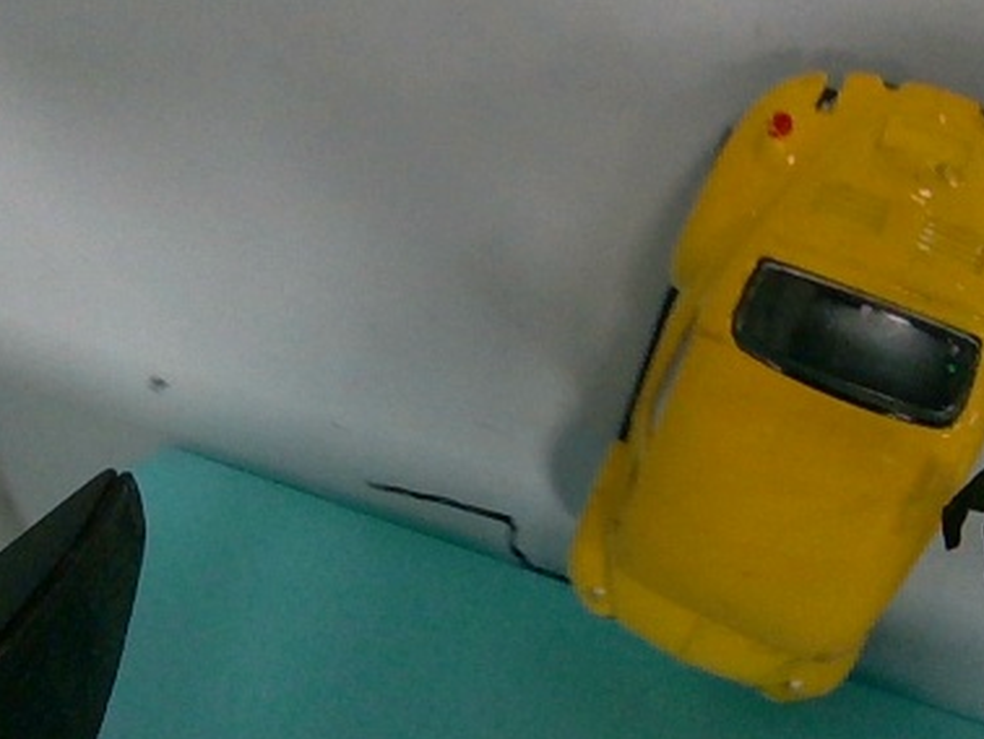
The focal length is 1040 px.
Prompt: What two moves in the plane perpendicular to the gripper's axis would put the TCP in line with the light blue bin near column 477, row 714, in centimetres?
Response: left by 0.4 centimetres / down by 8.4 centimetres

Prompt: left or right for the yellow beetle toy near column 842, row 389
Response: right

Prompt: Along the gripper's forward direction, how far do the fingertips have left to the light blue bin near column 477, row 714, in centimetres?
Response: 3.5 centimetres

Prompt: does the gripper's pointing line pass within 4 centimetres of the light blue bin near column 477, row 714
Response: nope

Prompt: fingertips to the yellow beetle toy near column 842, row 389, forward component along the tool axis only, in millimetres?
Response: 12 millimetres

